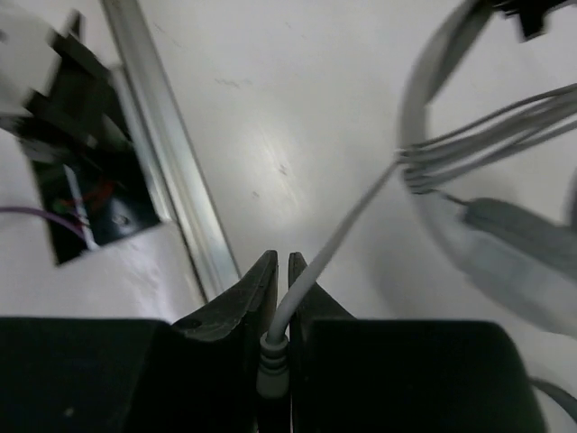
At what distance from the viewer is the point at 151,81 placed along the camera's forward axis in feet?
1.383

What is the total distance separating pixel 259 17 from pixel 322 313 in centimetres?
44.7

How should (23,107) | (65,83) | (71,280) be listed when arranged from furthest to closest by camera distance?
1. (71,280)
2. (65,83)
3. (23,107)

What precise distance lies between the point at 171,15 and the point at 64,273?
1.071ft

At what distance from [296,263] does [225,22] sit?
0.408 m

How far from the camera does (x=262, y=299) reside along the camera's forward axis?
0.091m

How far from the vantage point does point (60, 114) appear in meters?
0.254

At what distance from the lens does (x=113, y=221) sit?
36.6cm

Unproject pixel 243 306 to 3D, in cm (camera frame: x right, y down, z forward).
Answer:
(-1.3, 2.3, 8.7)

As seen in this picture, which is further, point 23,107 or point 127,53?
point 127,53

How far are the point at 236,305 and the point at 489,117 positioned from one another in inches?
16.84

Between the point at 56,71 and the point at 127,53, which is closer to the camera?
the point at 56,71

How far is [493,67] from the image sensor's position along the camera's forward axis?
0.429 m

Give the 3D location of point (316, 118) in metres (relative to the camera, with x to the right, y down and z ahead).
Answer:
(0.023, -0.109, 0.407)

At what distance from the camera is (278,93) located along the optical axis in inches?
16.28

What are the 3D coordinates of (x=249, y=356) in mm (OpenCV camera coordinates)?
(-8, 23, 58)

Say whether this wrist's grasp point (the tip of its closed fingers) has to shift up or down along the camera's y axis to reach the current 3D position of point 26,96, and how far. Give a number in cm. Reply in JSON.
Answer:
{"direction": "up", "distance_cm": 9.7}

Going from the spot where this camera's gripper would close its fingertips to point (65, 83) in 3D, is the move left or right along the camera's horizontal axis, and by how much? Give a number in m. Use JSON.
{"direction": "left", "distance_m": 0.164}

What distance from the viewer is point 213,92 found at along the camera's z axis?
1.351 feet

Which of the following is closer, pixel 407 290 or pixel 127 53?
pixel 407 290

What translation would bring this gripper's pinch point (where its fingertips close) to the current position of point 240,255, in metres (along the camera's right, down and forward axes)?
(-0.053, 0.024, 0.220)

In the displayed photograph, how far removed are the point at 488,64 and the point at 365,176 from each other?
216 mm

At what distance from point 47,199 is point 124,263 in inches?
4.52

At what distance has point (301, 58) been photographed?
0.425m

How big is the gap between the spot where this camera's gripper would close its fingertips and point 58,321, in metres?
0.117

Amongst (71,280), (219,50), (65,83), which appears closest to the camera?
(65,83)

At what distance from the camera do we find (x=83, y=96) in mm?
272
